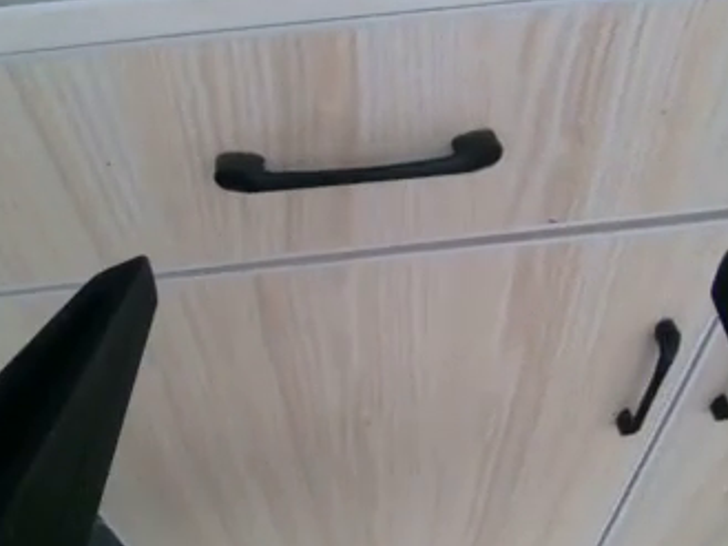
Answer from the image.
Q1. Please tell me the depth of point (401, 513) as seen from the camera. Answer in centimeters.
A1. 66.6 centimeters

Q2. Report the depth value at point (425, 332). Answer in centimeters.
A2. 45.6 centimeters

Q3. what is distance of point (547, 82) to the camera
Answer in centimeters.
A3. 32.5 centimeters

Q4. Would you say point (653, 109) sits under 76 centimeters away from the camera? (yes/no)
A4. Yes

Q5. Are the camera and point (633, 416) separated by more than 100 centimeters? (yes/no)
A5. No

